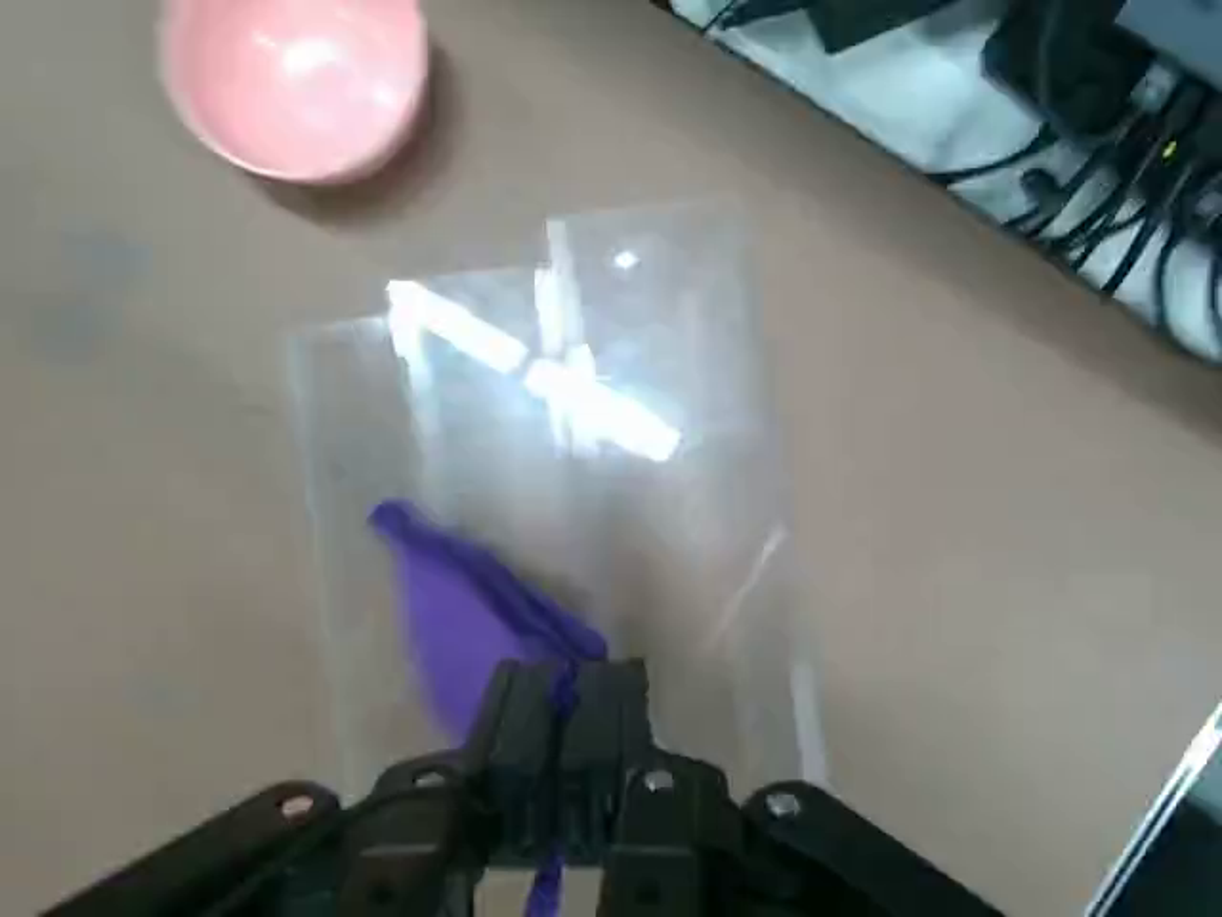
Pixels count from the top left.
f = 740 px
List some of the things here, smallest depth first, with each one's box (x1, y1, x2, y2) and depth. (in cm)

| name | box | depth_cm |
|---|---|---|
| pink bowl | [160, 0, 428, 183] | 42.5 |
| clear plastic bag | [292, 204, 825, 793] | 42.7 |

